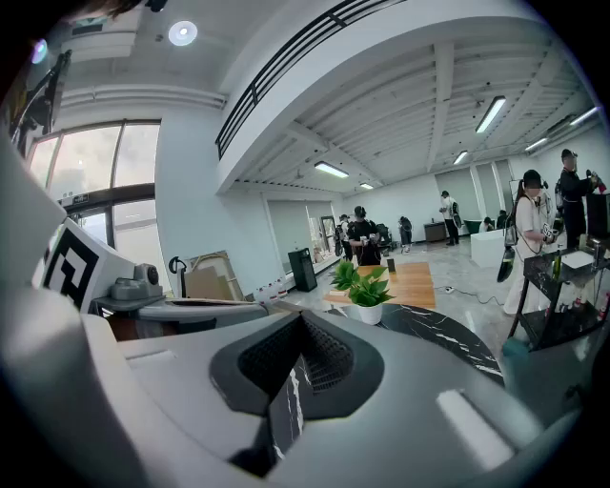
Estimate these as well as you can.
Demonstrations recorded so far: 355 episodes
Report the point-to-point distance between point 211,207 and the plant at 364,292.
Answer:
Taking depth into account, point 211,207 and the plant at 364,292 are 300.3 cm apart.
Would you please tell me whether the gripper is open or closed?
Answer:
The gripper's jaws are not clearly visible enough to say for certain whether it is open or closed.
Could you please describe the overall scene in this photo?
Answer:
This is a wide-angle view of a bright, white-walled indoor space with tall windows on the left and a railed upper level above. Several people are standing around the room among tables and equipment. A potted plant sits near the middle of the view, just beyond the gripper.
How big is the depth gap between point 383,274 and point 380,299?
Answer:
The extra depth of point 383,274 over point 380,299 is 106.8 cm.
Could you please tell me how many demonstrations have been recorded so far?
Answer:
So far, 355 episodes have been recorded.
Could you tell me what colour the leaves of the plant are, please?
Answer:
Bright green.
